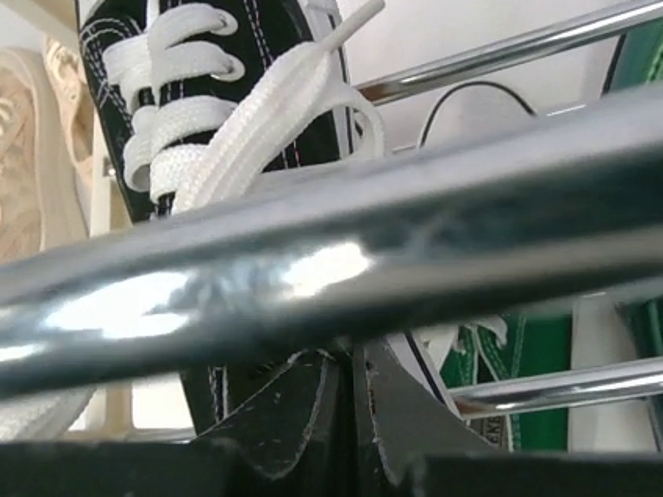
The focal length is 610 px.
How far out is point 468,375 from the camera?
0.906ft

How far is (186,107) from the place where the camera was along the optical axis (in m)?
0.147

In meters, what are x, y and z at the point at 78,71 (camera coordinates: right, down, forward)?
(-0.184, -0.130, 0.453)

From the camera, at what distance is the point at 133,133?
0.523 ft

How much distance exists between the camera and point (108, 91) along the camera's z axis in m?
0.169

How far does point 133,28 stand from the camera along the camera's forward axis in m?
0.166

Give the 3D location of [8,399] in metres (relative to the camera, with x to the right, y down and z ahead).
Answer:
(-0.045, 0.021, 0.088)

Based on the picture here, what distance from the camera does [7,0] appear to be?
237mm

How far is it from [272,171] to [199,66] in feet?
0.131

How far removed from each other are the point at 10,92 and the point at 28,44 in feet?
0.416

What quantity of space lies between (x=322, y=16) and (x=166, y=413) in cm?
33.4

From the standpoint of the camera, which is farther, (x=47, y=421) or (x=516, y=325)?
(x=516, y=325)

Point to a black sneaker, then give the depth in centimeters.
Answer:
(200, 67), 15.2 centimeters

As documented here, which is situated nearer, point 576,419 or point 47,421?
point 47,421

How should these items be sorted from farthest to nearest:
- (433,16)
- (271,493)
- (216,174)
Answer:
(433,16) → (216,174) → (271,493)

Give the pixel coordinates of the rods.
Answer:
(521,200)

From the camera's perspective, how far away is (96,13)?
0.174 m

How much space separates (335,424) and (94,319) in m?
0.035

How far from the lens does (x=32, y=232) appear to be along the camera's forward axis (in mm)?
475
